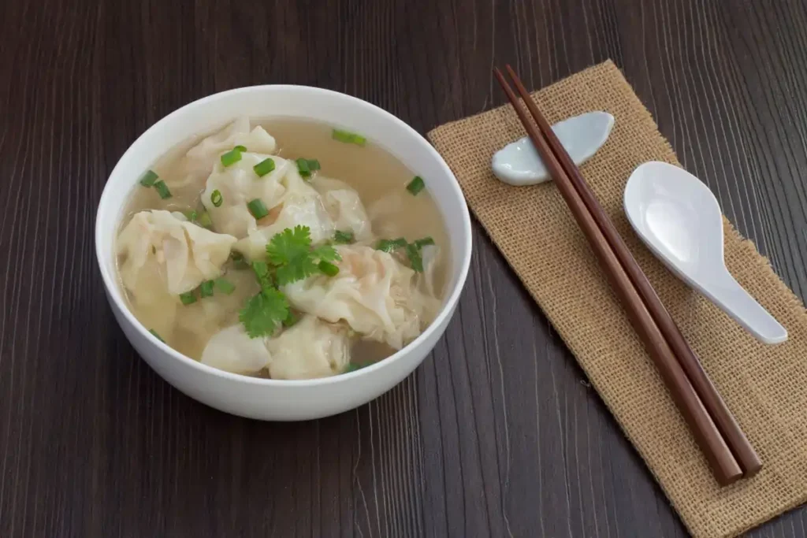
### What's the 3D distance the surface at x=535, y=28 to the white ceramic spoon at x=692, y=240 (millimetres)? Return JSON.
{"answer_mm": 153}

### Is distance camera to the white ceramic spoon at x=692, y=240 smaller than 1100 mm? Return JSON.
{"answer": true}

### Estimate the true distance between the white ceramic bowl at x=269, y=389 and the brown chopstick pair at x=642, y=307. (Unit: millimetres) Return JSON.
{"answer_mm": 176}

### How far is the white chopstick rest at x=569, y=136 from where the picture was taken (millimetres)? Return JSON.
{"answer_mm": 593}

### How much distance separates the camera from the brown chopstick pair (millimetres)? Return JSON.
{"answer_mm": 539}

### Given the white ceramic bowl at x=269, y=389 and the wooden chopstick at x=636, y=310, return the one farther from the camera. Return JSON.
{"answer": "wooden chopstick"}

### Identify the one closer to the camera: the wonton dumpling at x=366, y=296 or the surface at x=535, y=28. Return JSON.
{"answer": "wonton dumpling at x=366, y=296"}

